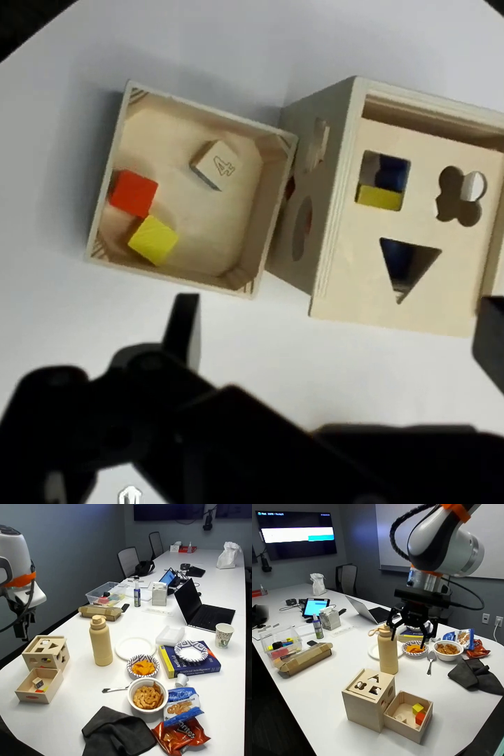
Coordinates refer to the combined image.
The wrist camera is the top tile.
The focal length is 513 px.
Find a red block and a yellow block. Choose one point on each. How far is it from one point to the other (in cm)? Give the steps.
Red block: pixel (134, 193), depth ~ 40.0 cm
Yellow block: pixel (153, 240), depth ~ 41.0 cm
Difference across the image ~ 3.9 cm
Depth difference = 41.0 - 40.0 = 1.0 cm
Straight-line distance = sqrt(difference across the image**2 + depth difference**2) = sqrt(3.9**2 + 1.0**2) = 4.0 cm
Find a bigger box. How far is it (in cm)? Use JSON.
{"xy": [420, 225], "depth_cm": 35.3}
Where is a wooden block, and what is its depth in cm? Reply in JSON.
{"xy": [217, 165], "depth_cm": 41.2}
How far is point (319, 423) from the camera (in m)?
0.507
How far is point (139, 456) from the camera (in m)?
0.116
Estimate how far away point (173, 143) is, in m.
0.430
